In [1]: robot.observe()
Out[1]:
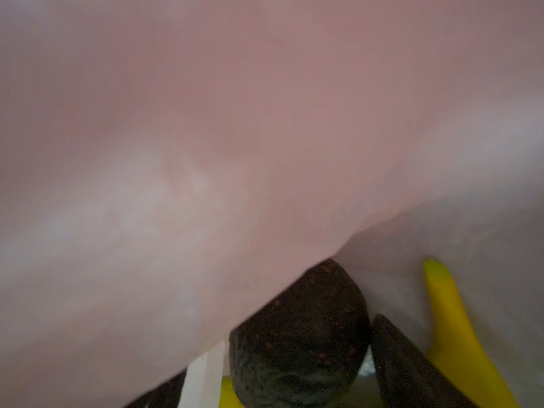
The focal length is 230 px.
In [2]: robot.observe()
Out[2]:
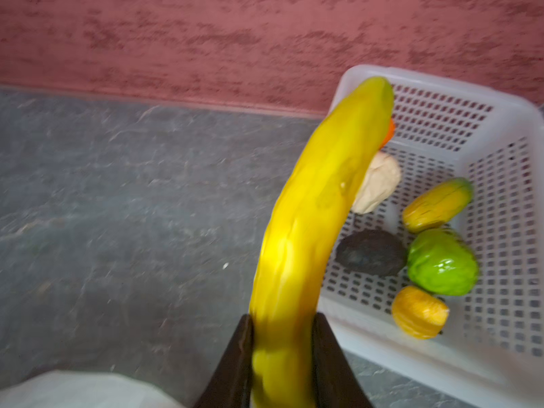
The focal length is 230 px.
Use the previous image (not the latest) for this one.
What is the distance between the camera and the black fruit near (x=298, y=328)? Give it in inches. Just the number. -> 3
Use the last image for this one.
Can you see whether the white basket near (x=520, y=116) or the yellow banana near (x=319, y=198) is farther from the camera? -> white basket
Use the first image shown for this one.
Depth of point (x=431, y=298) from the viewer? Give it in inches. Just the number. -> 4
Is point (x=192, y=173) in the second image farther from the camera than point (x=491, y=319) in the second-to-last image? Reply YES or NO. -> YES
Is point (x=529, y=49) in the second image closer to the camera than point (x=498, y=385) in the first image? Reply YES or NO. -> NO
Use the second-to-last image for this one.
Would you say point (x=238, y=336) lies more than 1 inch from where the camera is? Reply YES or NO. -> YES
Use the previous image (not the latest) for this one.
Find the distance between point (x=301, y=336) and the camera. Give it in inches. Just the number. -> 3
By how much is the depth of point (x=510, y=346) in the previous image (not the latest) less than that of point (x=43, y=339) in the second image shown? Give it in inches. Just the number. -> 10
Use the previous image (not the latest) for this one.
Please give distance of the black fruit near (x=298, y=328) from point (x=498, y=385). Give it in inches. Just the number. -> 3
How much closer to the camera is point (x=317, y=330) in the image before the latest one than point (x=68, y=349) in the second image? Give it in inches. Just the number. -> 10
